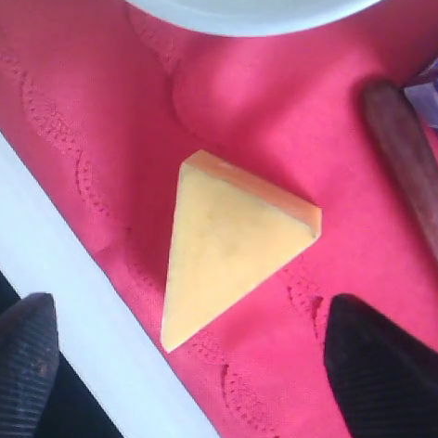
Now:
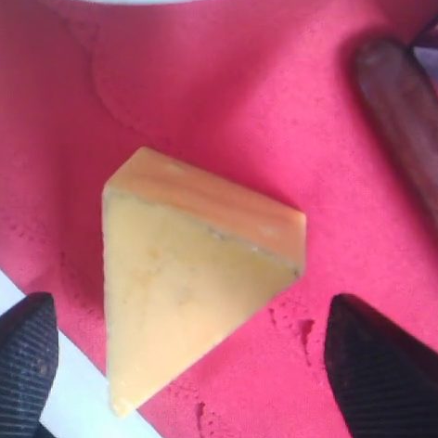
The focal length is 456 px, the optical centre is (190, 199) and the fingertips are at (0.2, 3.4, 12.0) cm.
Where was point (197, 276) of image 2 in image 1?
[241, 235]
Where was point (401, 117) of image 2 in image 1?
[394, 136]
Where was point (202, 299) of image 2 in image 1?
[243, 253]
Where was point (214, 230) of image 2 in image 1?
[257, 200]
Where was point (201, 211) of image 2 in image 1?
[248, 188]
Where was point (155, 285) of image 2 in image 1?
[209, 241]
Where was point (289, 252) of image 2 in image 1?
[309, 222]
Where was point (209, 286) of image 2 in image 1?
[249, 243]
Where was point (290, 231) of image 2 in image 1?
[310, 212]
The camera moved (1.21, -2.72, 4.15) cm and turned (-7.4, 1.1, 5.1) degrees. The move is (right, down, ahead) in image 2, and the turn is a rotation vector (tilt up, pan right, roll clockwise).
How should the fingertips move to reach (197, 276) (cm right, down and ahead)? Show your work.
Same point in image 1: (241, 235)
Lens distortion: small
With the camera's turn undone = (241, 235) rotated by (7.4, -1.1, -5.1) degrees = (232, 172)
Shift in y = 172 − 276 = -104 px
Pixels from centre = 172 − 199 = -27 px
Depth = (focal length × move down − pixels from centre × move ahead) ÷ shift = (456 × (-2.72) − (-27) × 4.15) ÷ (-104) = (-1240.32 − (-112.05)) ÷ (-104) = -1128.27 ÷ (-104) = 10.8 cm
Right of the camera = (x − centre x) × depth ÷ focal length = (197 − 190) × 10.8 ÷ 456 = 0.2 cm
Down from the camera = (y − centre y) × depth ÷ focal length = (276 − 199) × 10.8 ÷ 456 = 1.8 cm
Offset = (right, down, depth) − fingertips = (0.2, 1.8, 10.8) − (0.2, 3.4, 12.0) = (0.0, -1.6, -1.2) cm
Between the fingers? no
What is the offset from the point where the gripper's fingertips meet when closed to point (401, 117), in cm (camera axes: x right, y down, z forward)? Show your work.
Same point in image 1: (394, 136)
Lens distortion: small
With the camera's turn undone = (394, 136) rotated by (7.4, -1.1, -5.1) degrees = (380, 57)
Shift in y = 57 − 117 = -60 px
Pixels from centre = 57 − 199 = -142 px
Depth = (focal length × move down − pixels from centre × move ahead) ÷ shift = (456 × (-2.72) − (-142) × 4.15) ÷ (-60) = (-1240.32 − (-589.3)) ÷ (-60) = -651.02 ÷ (-60) = 10.9 cm
Right of the camera = (x − centre x) × depth ÷ focal length = (401 − 190) × 10.9 ÷ 456 = 5.0 cm
Down from the camera = (y − centre y) × depth ÷ focal length = (117 − 199) × 10.9 ÷ 456 = -2.0 cm
Offset = (right, down, depth) − fingertips = (5.0, -2.0, 10.9) − (0.2, 3.4, 12.0) = (4.8, -5.4, -1.1) cm
Between the fingers? no
